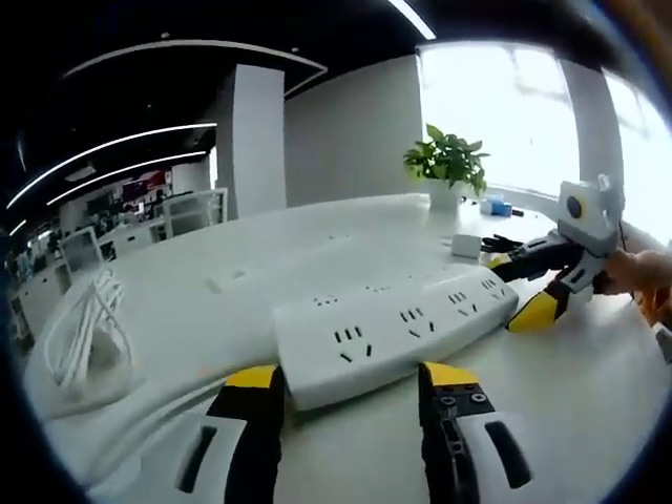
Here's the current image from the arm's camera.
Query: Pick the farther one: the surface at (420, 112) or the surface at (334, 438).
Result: the surface at (420, 112)
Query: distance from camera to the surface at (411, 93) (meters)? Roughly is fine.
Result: 1.8 m
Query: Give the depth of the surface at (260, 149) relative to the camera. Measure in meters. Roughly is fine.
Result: 2.4 m
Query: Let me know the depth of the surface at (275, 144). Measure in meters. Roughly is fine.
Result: 2.6 m
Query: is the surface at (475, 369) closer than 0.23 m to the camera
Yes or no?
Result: yes
